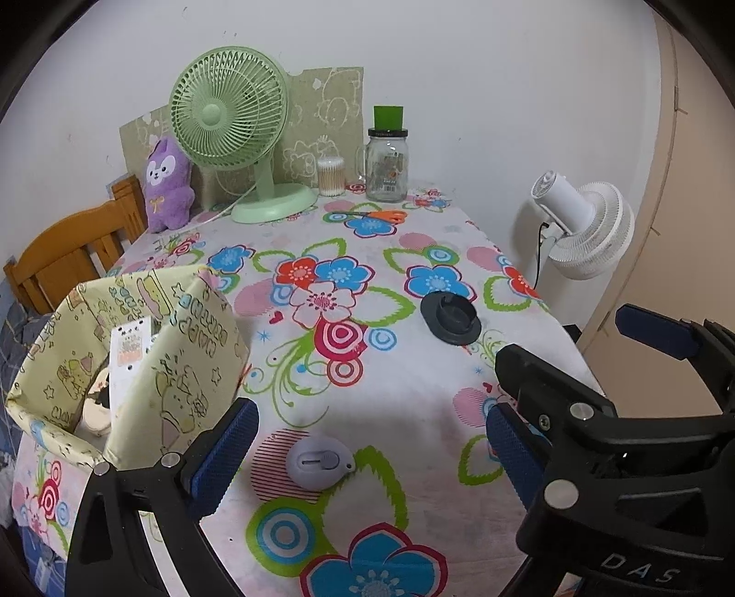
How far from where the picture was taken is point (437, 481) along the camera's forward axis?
0.536 feet

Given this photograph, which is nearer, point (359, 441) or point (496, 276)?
point (359, 441)

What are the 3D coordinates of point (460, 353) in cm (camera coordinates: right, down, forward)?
(8.0, 2.9, 24.3)

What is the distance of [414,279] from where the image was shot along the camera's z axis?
0.322m

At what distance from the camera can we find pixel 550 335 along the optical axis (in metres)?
0.257

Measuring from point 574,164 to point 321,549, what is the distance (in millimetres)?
1009

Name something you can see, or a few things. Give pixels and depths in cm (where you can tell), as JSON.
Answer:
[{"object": "dark grey round holder", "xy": [449, 318], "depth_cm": 26.1}, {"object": "green desk fan", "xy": [229, 119], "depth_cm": 29.3}, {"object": "wooden chair", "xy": [70, 252]}, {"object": "cotton swab tub", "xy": [331, 177], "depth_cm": 51.5}, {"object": "flowered tablecloth", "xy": [413, 414], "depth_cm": 20.2}, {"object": "yellow printed fabric box", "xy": [138, 368]}]

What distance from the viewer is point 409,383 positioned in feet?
0.730

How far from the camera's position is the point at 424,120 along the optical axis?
1.691 feet

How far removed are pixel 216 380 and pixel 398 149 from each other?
1.525ft

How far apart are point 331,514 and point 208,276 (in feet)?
0.588

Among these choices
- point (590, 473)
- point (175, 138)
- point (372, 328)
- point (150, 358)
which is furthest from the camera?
point (175, 138)

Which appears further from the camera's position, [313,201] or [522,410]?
[313,201]

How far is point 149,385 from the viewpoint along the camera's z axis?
0.108 meters

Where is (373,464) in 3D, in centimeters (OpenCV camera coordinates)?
(0.2, 9.7, 17.4)

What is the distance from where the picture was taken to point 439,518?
0.473 feet

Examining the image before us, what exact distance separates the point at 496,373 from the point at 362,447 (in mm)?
119

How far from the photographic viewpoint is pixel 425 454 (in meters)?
0.179
